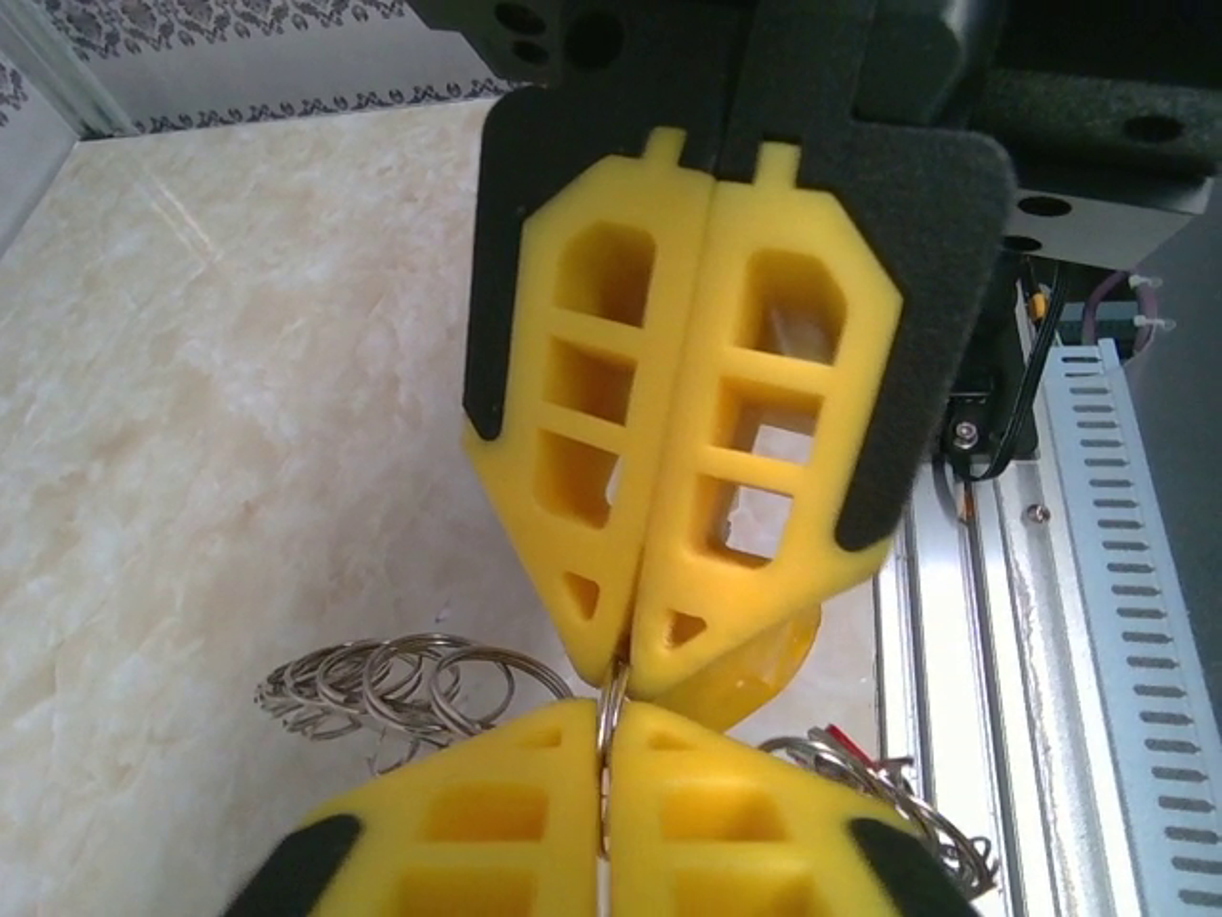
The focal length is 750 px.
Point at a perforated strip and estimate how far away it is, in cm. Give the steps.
Location: (1127, 574)
Opposite edges: (1091, 643), (1188, 620)
Span in pixels = √((1188 − 1091)² + (643 − 620)²) = 100 px
True span ≈ 4.2 cm
Depth = focal length × true span / span in pixels = 750 × 4.2 / 100 = 31.5 cm
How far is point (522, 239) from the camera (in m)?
0.082
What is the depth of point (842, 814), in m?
0.065
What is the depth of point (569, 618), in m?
0.093
